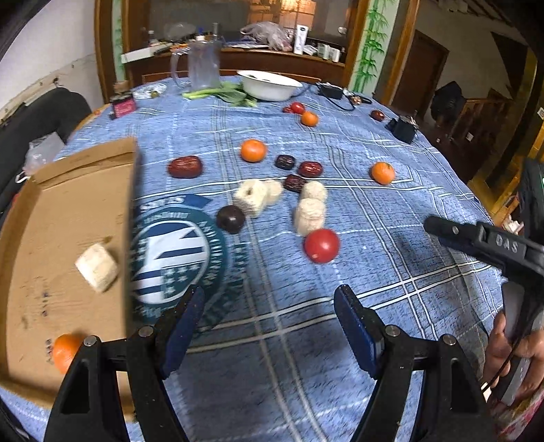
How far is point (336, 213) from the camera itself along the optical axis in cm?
23.2

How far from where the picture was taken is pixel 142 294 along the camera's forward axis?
14.6 cm

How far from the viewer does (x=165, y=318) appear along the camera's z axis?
0.248 ft

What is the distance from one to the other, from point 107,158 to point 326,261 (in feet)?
1.03

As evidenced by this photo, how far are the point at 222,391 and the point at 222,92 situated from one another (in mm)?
535

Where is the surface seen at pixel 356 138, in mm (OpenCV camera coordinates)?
(169, -168, 383)

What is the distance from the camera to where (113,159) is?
236 millimetres

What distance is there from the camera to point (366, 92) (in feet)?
3.32

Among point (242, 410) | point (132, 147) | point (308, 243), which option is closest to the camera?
point (242, 410)

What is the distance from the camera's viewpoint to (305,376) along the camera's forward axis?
0.391 feet

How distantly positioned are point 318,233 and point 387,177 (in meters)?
0.17

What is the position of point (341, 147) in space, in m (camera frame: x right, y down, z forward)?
(0.117, -0.124, 0.331)

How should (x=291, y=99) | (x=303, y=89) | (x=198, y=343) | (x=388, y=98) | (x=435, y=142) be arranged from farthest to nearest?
1. (x=435, y=142)
2. (x=388, y=98)
3. (x=303, y=89)
4. (x=291, y=99)
5. (x=198, y=343)

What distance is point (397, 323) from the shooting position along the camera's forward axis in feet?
0.50

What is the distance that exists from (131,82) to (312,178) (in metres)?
1.35

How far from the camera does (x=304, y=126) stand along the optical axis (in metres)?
0.37

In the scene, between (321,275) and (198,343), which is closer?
(198,343)

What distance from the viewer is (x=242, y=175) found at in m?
0.26

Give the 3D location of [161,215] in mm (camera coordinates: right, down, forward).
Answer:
(-114, -7, 201)

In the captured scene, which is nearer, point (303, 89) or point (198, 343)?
point (198, 343)

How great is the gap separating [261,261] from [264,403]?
11.6 centimetres

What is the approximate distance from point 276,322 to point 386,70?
130.6 centimetres

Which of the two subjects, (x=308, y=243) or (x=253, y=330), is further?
(x=308, y=243)
